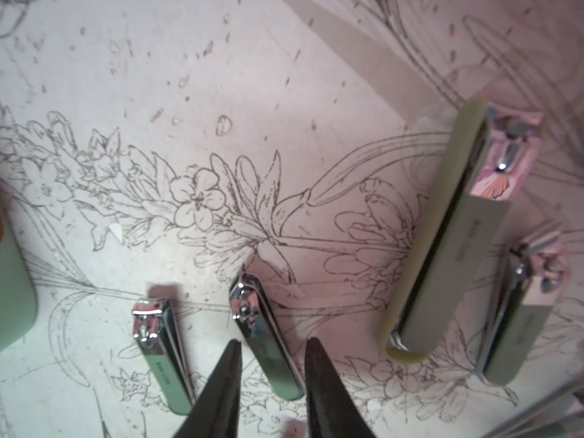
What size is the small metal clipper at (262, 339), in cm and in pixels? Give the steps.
Actual size ≈ 5.5 cm
Edge pixels: (237, 278), (289, 401)
Size in the image = √((289 − 237)² + (401 − 278)²) = 134 px
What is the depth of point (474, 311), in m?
0.091
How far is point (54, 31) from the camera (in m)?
0.083
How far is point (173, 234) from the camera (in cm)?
9.6
